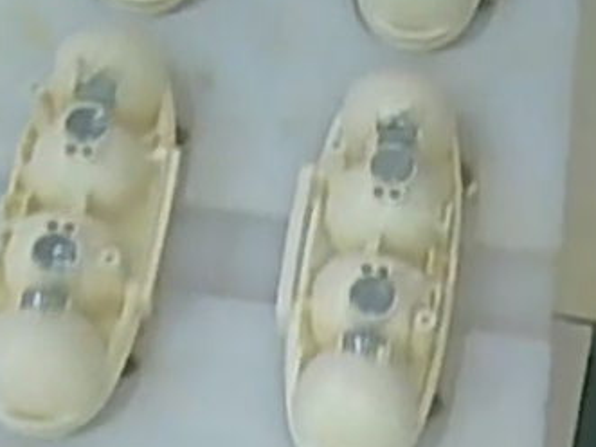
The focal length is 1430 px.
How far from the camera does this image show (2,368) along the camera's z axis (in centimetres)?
20.5

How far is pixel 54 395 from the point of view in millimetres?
205

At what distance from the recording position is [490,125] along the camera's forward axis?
234mm

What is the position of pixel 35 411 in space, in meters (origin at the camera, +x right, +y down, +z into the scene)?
(-0.038, 0.027, 0.206)

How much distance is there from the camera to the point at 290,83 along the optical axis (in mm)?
233

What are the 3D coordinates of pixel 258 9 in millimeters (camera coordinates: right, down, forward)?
(-6, -35, 242)

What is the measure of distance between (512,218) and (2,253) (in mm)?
79

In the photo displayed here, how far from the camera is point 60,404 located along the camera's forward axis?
0.674ft

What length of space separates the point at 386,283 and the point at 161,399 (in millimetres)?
38

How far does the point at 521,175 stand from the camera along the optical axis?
231 millimetres

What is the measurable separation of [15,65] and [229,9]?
0.120 ft

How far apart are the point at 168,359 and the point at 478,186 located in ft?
0.19

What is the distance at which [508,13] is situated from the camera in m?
0.24

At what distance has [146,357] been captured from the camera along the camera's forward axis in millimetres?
216

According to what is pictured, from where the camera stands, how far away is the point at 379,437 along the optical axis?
0.20 m

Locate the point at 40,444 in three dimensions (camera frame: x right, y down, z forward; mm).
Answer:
(-37, 32, 209)
